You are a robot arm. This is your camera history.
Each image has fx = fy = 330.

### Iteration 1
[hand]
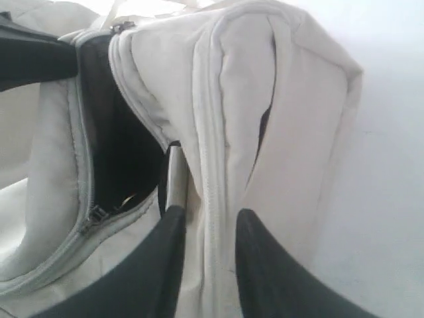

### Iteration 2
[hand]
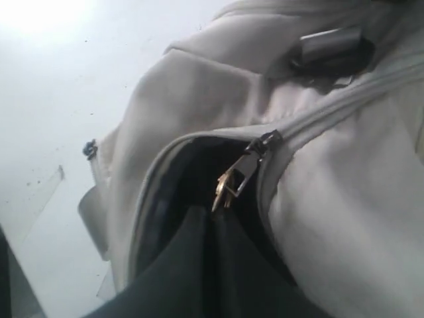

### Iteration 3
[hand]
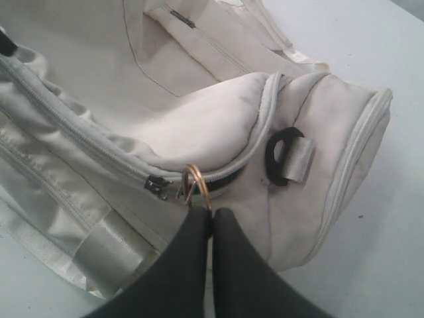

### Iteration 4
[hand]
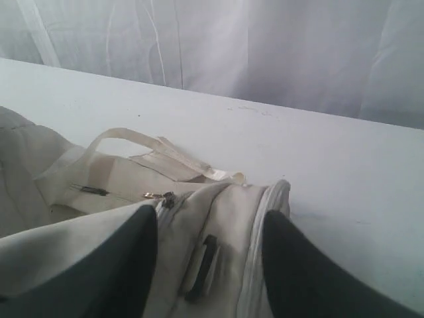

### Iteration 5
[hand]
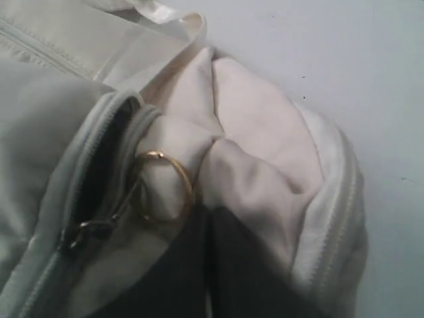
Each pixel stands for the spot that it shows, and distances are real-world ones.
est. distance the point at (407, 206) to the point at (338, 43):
17.5 centimeters.
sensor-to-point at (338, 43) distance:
34.5 centimeters.
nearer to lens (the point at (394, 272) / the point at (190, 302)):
The point at (190, 302).
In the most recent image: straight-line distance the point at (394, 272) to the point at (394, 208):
5.2 centimeters.
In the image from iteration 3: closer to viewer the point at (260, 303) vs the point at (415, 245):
The point at (260, 303).
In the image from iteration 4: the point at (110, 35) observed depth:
83.5 centimeters.
